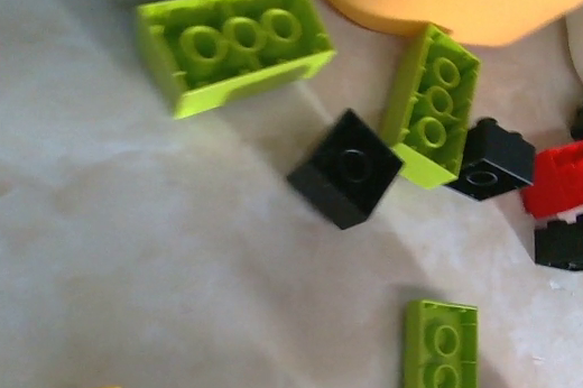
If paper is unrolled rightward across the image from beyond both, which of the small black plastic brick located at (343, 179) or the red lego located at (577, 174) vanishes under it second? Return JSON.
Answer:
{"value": "the red lego"}
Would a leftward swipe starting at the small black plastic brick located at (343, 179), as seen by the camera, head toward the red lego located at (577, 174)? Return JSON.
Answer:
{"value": "no"}
